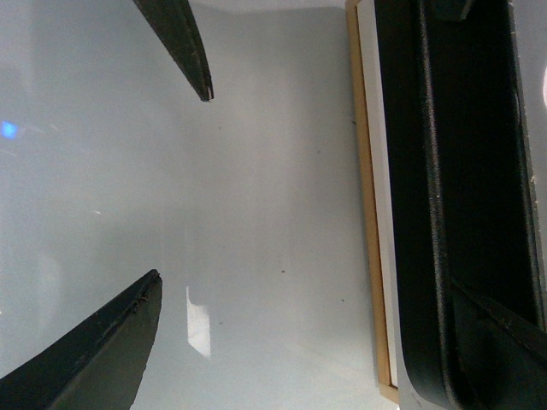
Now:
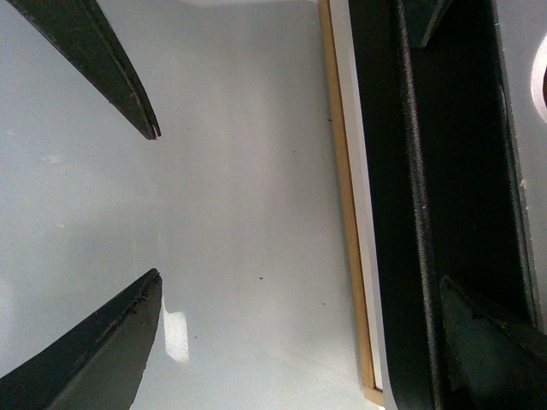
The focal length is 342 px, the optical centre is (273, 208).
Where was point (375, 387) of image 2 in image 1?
[391, 384]
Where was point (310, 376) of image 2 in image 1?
[328, 372]
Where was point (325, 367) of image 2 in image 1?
[342, 364]
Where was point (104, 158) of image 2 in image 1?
[140, 152]
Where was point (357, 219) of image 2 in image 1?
[378, 219]
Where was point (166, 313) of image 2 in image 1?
[190, 305]
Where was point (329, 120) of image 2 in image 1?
[353, 121]
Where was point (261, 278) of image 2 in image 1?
[283, 272]
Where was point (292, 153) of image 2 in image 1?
[316, 153]
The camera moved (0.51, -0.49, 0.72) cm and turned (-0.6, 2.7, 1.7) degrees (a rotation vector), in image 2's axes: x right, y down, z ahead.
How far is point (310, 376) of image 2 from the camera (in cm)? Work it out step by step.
In image 1: (328, 372)
Lens distortion: small
Corrected for the turn = (328, 372) rotated by (0.6, -2.7, -1.7) degrees = (316, 365)
Disparity in y = 365 - 376 = -11 px
Pixels from centre = 365 - 208 = 157 px
Depth = (focal length * move down - pixels from centre * move ahead) / disparity = (342 * (-0.49) - 157 * 0.72) / (-11) = (-167.58 - 113.04) / (-11) = -280.62 / (-11) = 25.5 cm
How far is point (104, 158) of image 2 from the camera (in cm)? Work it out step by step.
In image 1: (140, 152)
Lens distortion: small
Corrected for the turn = (140, 152) rotated by (0.6, -2.7, -1.7) degrees = (119, 151)
Disparity in x = 119 - 104 = 15 px
Pixels from centre = 119 - 273 = -154 px
Depth = (focal length * move right - pixels from centre * move ahead) / disparity = (342 * 0.51 - (-154) * 0.72) / 15 = (174.42 - (-110.88)) / 15 = 285.3 / 15 = 19.0 cm
